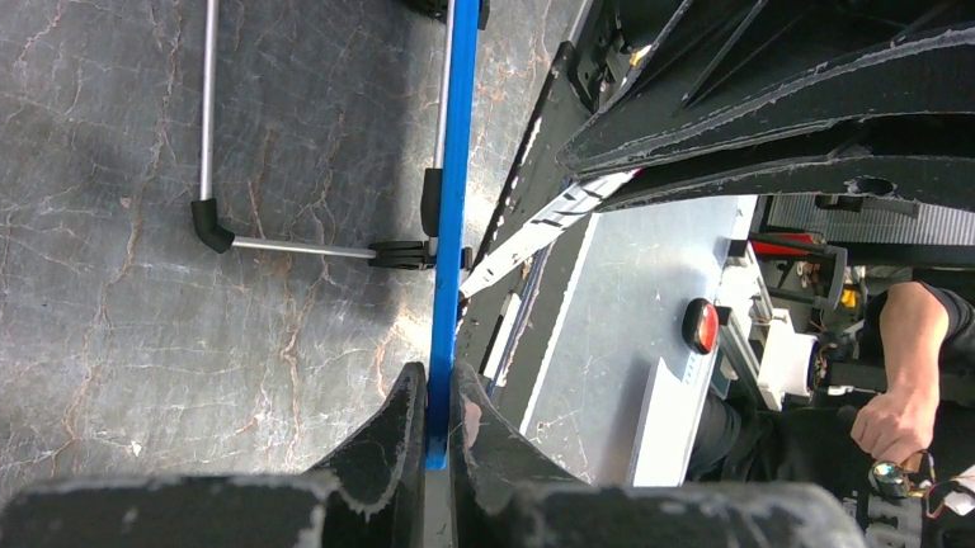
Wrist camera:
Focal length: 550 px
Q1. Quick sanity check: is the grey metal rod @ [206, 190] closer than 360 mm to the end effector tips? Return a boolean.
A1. True

